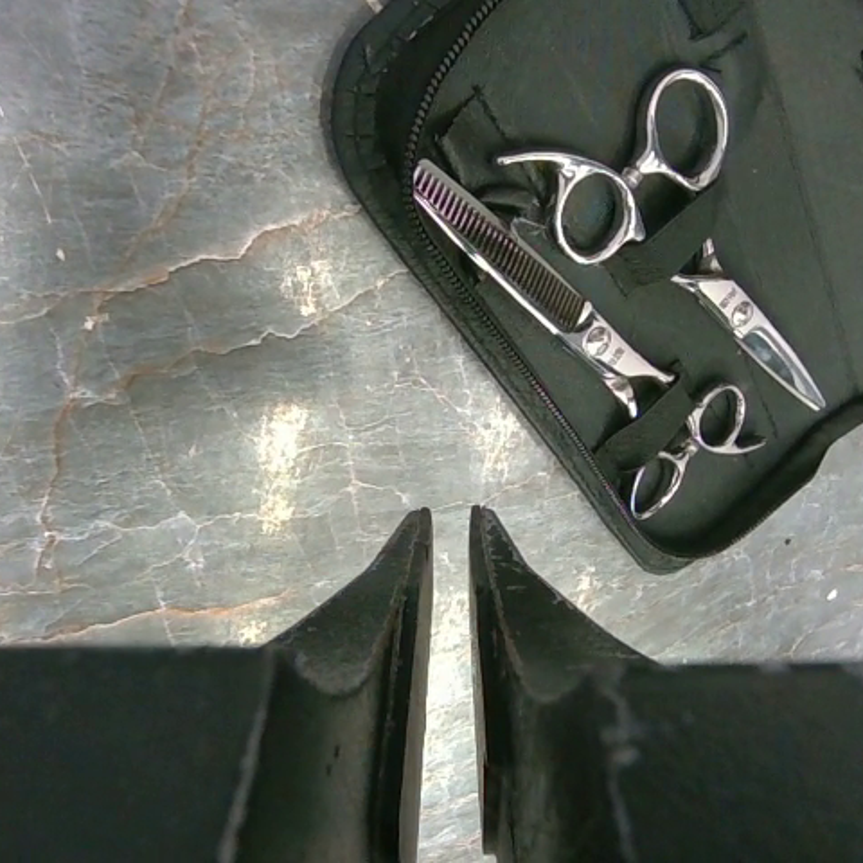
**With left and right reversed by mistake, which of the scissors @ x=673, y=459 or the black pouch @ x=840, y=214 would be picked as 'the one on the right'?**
the scissors

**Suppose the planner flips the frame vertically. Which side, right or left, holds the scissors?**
right

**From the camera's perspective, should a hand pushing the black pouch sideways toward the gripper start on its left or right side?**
right

